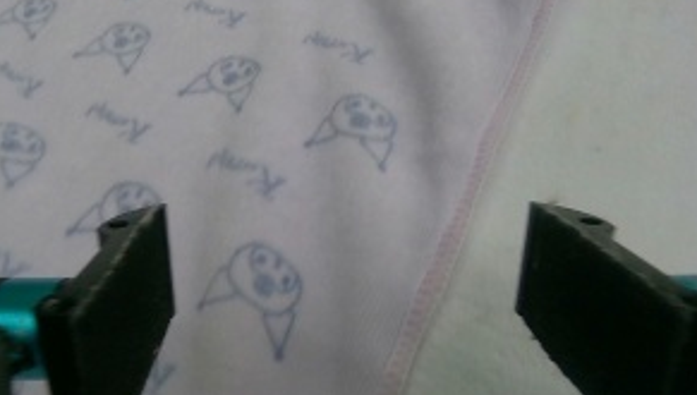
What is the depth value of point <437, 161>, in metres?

0.158

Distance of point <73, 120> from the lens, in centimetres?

17.5

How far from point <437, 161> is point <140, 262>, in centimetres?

9.8

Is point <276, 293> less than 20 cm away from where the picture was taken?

Yes.

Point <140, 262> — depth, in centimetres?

8.5

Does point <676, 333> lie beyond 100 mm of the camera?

No.

